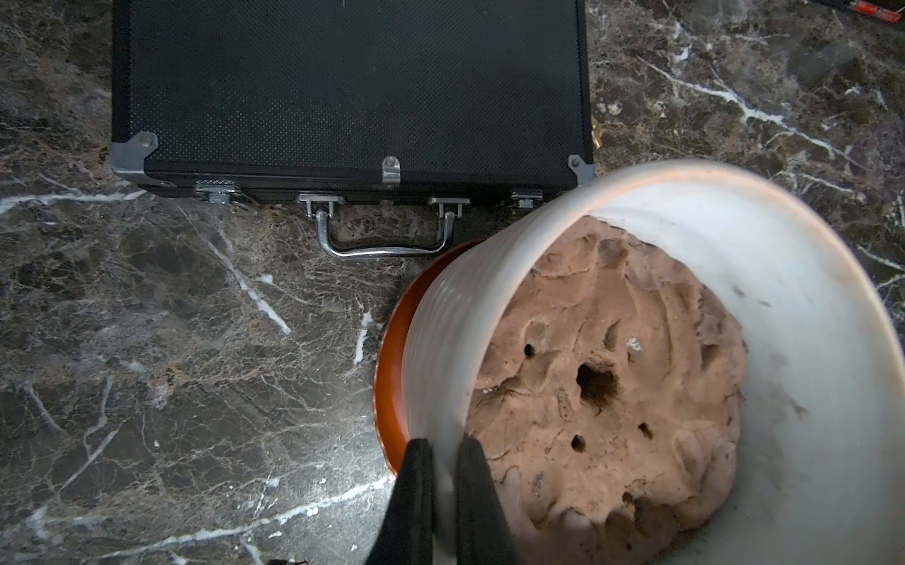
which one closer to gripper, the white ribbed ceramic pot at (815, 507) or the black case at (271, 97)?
Nearer: the white ribbed ceramic pot
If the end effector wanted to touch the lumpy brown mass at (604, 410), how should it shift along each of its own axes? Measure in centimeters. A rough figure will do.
In the gripper's own frame, the offset from the fingertips to the lumpy brown mass at (604, 410) is 7 cm to the right, 2 cm down and 3 cm forward.
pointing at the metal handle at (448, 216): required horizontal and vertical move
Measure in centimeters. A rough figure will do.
The move is 0 cm to the right and 1 cm up.
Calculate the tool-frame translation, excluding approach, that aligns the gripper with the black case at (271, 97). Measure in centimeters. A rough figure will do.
The alignment correction needed for the black case at (271, 97) in the gripper's own frame is 10 cm to the left and 9 cm up.
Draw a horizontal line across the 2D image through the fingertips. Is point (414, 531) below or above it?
Point (414, 531) appears below the fingertips in the 2D image.
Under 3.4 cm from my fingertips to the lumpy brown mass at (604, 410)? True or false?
False
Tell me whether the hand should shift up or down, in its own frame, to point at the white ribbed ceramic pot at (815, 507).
In the gripper frame, the vertical direction toward the white ribbed ceramic pot at (815, 507) is down.
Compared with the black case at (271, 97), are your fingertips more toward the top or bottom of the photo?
The fingertips are closer to the bottom edge than the black case at (271, 97).
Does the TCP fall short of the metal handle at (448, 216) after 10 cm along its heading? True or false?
True
